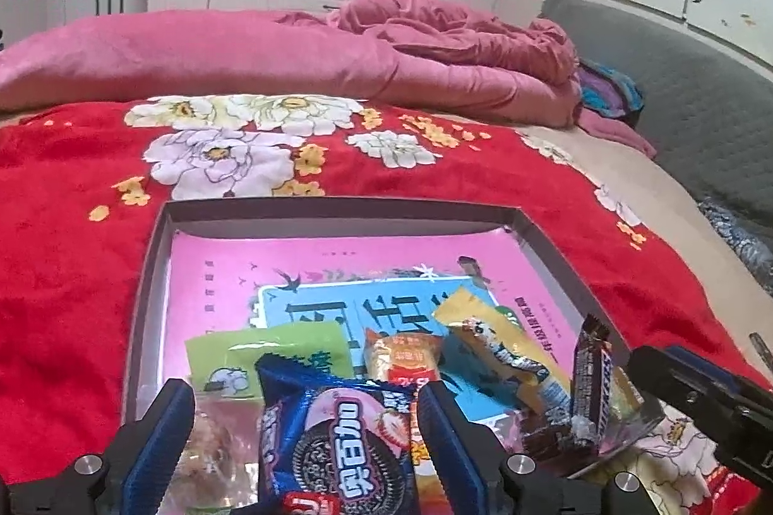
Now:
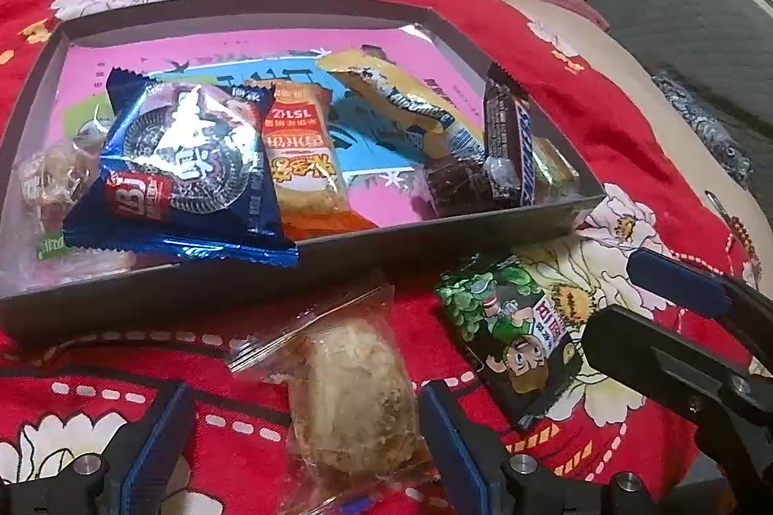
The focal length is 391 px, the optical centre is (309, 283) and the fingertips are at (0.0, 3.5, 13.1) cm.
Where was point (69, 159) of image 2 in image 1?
[214, 432]
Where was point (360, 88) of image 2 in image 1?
[472, 342]
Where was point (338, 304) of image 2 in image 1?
out of view
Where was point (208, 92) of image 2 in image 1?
[365, 404]
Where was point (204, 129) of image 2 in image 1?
[365, 446]
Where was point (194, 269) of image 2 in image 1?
out of view
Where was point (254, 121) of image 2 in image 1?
[407, 438]
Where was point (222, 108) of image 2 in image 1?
[379, 424]
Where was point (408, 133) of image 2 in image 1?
[506, 382]
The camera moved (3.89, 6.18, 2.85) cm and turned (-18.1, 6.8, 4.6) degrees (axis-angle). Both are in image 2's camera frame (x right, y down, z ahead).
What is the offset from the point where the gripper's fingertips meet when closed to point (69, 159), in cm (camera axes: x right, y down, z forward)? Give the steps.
Same point in image 1: (214, 432)
Lens distortion: too large to triangulate
Depth ≈ 12.3 cm
Right of the camera ≈ -9.2 cm
Down from the camera ≈ -4.8 cm
From the fingertips = (right, down, depth) − fingertips = (-9.2, -4.8, 12.3) − (0.0, 3.5, 13.1) = (-9.2, -8.3, -0.8) cm
Between the fingers? no
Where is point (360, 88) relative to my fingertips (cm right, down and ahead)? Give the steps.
Same point in image 1: (472, 342)
Lens distortion: too large to triangulate
Depth ≈ 18.4 cm
Right of the camera ≈ 2.7 cm
Down from the camera ≈ -10.2 cm
From the fingertips = (right, down, depth) − fingertips = (2.7, -10.2, 18.4) − (0.0, 3.5, 13.1) = (2.7, -13.7, 5.3) cm
Between the fingers? no
